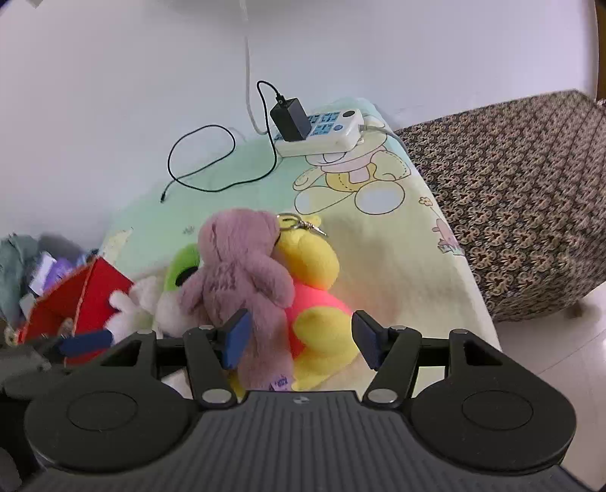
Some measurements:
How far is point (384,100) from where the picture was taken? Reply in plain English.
Approximately 56.0 centimetres.

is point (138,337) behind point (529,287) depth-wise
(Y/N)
N.

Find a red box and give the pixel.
(91,291)

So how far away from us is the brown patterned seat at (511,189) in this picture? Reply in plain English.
Looks like 40.1 centimetres.

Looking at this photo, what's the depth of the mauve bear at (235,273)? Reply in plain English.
That's 20.7 centimetres.

